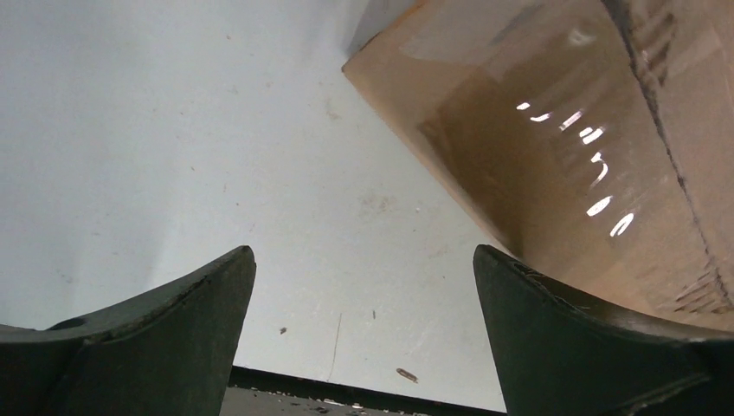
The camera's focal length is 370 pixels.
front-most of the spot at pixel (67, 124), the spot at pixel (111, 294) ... spot at pixel (67, 124)
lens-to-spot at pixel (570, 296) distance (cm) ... 9.2
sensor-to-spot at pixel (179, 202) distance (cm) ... 21.2
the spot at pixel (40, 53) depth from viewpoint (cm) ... 16.6
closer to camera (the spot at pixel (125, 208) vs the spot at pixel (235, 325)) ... spot at pixel (235, 325)
